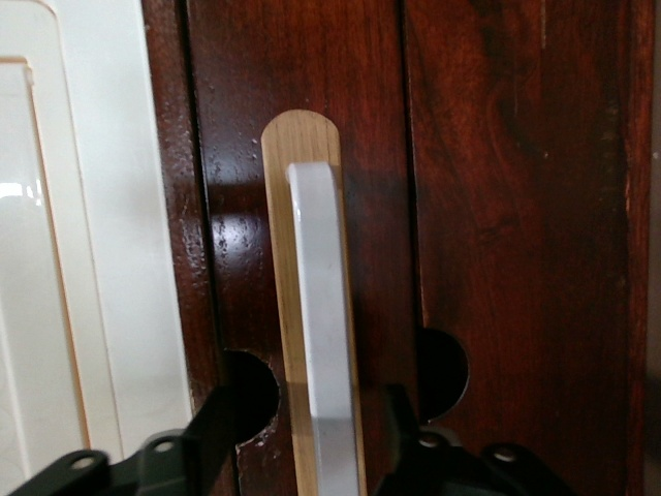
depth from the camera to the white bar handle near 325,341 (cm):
13.1
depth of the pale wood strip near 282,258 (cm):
15.3
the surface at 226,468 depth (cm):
16.6
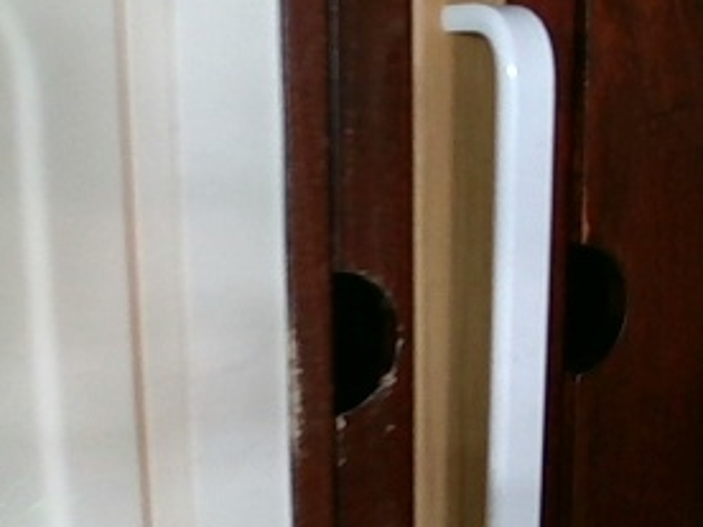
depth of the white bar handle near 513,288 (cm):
25.6
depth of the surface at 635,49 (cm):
29.8
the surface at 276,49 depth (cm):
24.8
